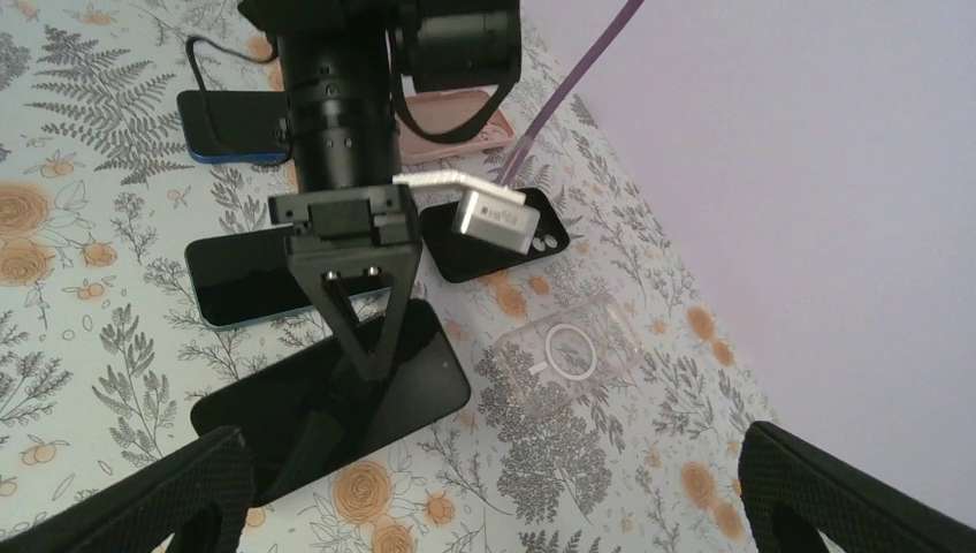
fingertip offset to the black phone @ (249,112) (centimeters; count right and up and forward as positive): [-21.7, 2.2, 36.2]
